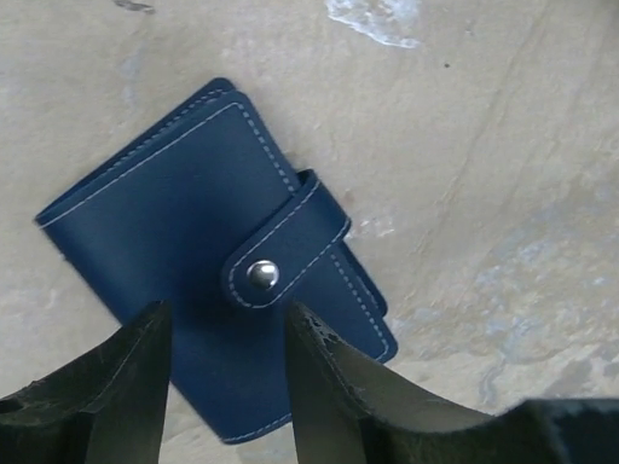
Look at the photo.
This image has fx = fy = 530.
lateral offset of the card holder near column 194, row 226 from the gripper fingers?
Left by 0.4 inches.
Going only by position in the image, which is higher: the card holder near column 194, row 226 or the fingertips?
The card holder near column 194, row 226.
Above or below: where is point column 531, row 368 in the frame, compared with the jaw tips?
Below.
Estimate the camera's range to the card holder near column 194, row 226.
~6.4 inches.
